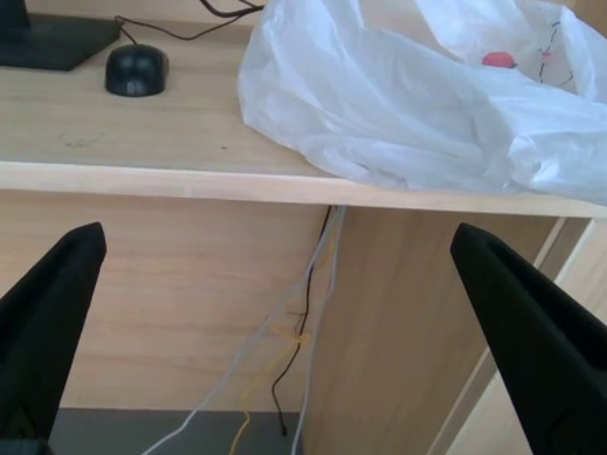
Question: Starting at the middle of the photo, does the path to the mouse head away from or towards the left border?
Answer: Towards

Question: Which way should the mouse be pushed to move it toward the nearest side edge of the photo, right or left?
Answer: Left

